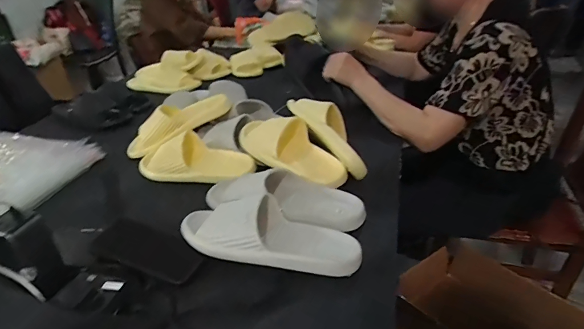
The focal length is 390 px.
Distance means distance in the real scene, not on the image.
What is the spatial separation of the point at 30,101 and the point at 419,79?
1676 millimetres

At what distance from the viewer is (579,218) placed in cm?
111.8

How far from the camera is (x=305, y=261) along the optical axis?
1.717ft

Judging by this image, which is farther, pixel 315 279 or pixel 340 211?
pixel 340 211

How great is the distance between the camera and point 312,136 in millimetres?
802

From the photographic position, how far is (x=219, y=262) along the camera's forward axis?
550 millimetres

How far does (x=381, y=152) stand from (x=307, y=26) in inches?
63.88

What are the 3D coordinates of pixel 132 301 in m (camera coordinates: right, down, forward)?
(-0.204, 0.176, 0.499)

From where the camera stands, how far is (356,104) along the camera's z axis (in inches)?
39.58

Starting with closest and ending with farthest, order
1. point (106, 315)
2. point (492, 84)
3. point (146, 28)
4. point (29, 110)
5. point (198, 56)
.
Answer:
point (106, 315) → point (492, 84) → point (198, 56) → point (29, 110) → point (146, 28)

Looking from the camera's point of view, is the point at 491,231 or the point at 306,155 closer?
the point at 306,155

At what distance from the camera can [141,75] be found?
56.72 inches

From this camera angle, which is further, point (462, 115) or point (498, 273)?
point (498, 273)

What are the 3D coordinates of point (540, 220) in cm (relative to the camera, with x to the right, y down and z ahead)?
(71.4, 15.9, 111.7)

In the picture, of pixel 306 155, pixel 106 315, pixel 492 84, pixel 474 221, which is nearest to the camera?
pixel 106 315

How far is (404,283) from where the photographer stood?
3.538ft

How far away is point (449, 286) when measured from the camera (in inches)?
43.19

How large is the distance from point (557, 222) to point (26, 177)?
136.0 cm

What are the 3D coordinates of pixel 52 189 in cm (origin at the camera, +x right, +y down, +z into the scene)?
(-48.8, 5.2, 79.2)

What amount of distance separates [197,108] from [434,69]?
847mm

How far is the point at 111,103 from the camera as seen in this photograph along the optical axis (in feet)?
3.795

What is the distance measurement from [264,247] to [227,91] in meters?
0.686

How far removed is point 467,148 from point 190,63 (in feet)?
3.131
